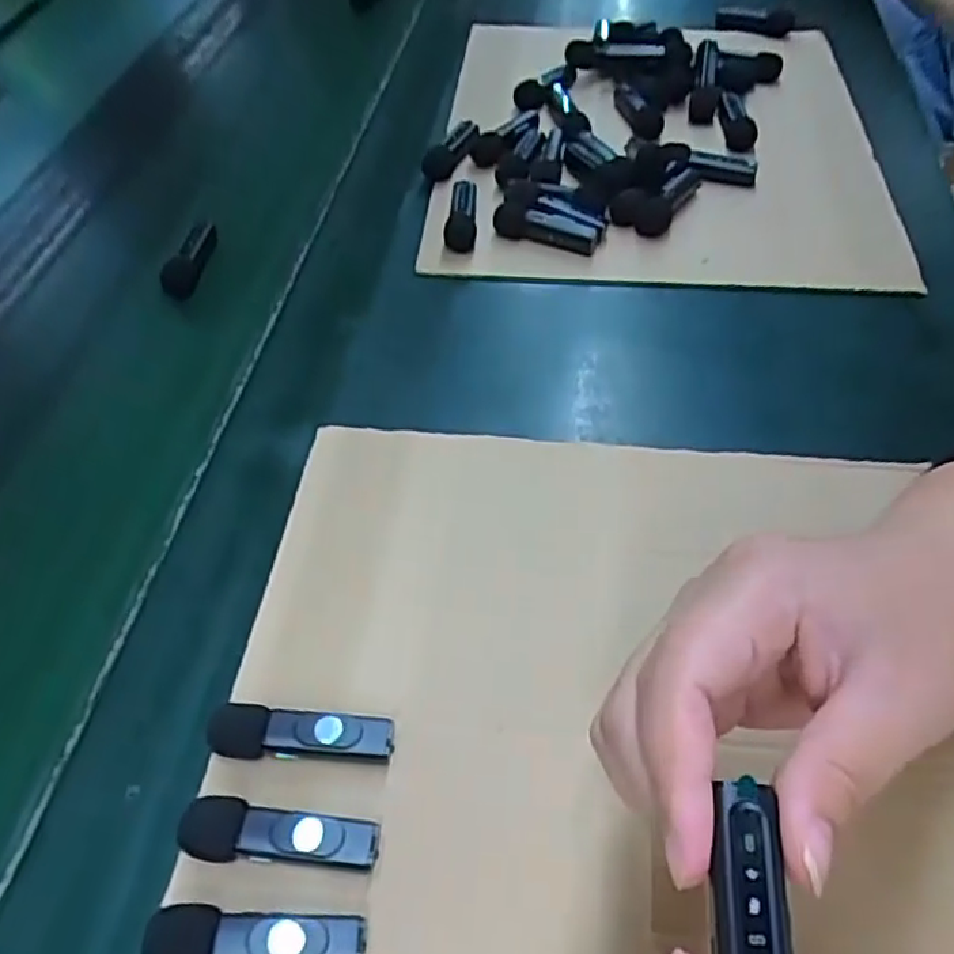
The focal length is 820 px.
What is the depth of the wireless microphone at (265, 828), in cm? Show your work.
Opposite edges: (178, 826), (378, 838)
Physical span across the line of sight ≈ 6.7 cm
Apparent span = √((378 − 178)² + (838 − 826)²) = 200 px
Depth = focal length × physical span / apparent span = 820 × 6.7 / 200 = 27.5 cm
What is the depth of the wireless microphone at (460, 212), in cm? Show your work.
Opposite edges: (460, 180), (459, 254)
Physical span across the line of sight ≈ 4.6 cm
Apparent span = √((460 − 459)² + (254 − 180)²) = 74 px
Depth = focal length × physical span / apparent span = 820 × 4.6 / 74 = 51.0 cm
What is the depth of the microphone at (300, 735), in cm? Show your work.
Opposite edges: (207, 729), (393, 742)
Physical span across the line of sight ≈ 6.7 cm
Apparent span = √((393 − 207)² + (742 − 729)²) = 186 px
Depth = focal length × physical span / apparent span = 820 × 6.7 / 186 = 29.5 cm
